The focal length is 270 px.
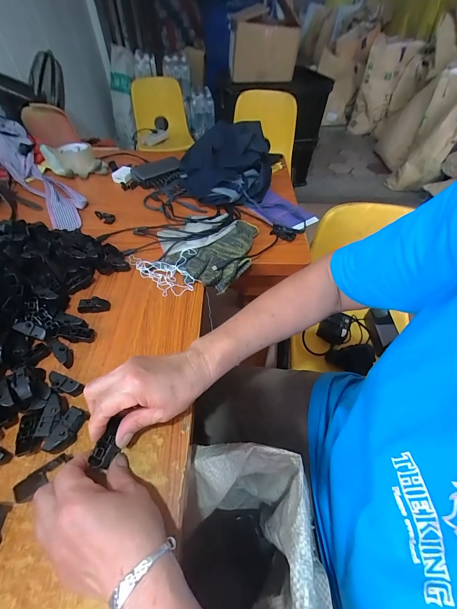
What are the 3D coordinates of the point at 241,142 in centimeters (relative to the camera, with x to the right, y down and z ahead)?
(3.5, -42.9, 72.6)

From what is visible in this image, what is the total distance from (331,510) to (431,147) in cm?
248.2

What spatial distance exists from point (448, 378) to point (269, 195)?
0.544 metres

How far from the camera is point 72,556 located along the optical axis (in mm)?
209

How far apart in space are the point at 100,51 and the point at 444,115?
7.947ft

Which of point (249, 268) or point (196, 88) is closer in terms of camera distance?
point (249, 268)

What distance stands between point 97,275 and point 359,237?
2.053ft

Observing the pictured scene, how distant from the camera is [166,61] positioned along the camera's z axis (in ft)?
6.200

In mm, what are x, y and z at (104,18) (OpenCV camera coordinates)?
(-814, -1883, 1806)

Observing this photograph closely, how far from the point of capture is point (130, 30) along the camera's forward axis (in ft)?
5.791

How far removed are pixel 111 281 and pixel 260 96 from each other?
1.350m

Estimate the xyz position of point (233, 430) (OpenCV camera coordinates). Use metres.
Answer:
(0.008, 0.198, 0.432)

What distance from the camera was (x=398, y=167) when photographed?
2.208 meters

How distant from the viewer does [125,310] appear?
43.4 cm

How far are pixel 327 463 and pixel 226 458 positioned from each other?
12.3 centimetres

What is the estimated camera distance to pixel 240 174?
65.0cm

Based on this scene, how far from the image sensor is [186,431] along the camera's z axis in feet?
1.058

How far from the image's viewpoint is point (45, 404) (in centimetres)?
32.3

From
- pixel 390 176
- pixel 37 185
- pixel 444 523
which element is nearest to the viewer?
pixel 444 523

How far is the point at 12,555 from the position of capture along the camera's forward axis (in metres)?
0.254

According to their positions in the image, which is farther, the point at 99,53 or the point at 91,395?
the point at 99,53

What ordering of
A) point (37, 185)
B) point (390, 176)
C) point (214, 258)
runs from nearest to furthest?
point (214, 258) → point (37, 185) → point (390, 176)

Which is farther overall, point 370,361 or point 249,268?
point 370,361
